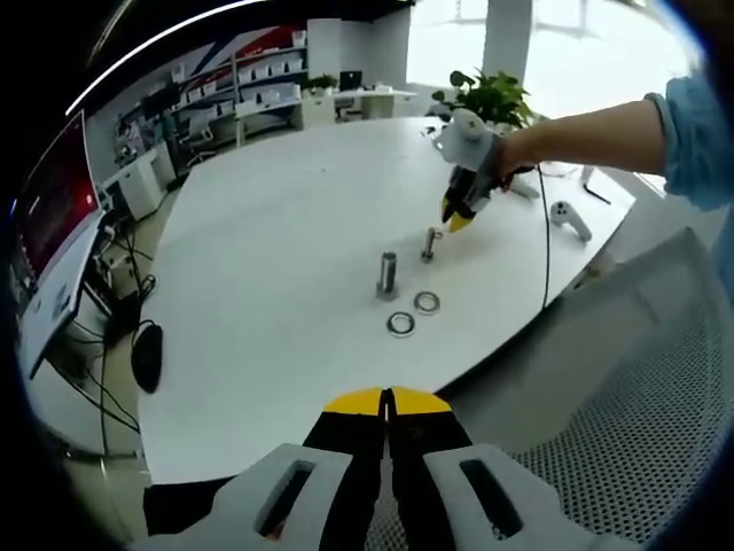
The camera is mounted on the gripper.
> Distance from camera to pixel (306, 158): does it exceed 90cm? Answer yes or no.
No
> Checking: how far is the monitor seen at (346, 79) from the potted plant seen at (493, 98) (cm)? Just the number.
350
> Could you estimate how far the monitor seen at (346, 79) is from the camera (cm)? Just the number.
292
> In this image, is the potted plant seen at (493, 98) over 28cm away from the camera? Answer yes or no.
Yes
